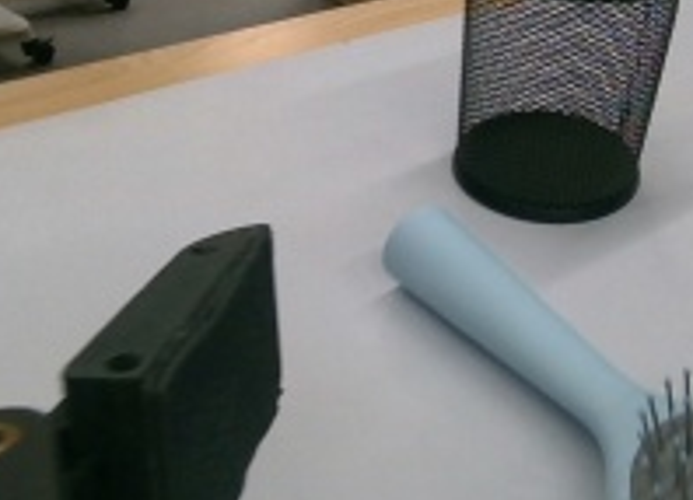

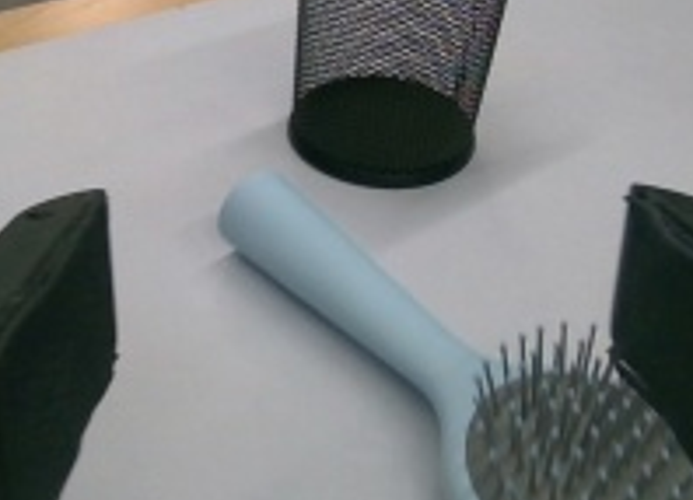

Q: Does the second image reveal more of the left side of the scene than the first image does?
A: no
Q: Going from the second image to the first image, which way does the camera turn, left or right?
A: left
